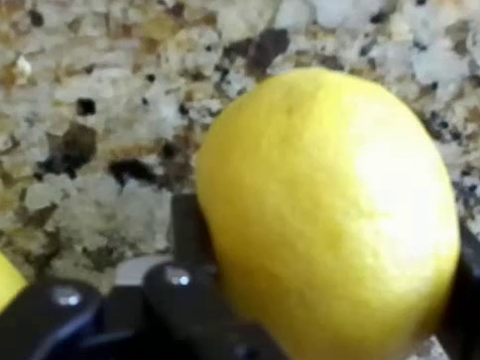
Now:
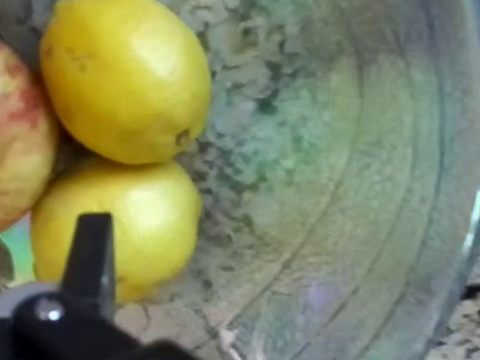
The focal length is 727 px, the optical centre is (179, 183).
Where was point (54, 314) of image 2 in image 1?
on the gripper
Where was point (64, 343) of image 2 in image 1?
on the gripper
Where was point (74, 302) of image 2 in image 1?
on the gripper
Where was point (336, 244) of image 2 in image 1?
out of view
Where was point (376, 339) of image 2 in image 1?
out of view
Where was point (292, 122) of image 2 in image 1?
out of view
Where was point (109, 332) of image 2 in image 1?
on the gripper
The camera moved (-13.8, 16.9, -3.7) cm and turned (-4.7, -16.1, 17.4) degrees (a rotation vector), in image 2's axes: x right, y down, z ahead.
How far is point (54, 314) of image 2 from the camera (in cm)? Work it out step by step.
In image 1: it moves with the camera, so can't triangulate
Depth ~ 11.3 cm
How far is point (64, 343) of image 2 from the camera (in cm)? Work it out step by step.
In image 1: it moves with the camera, so can't triangulate
Depth ~ 10.7 cm
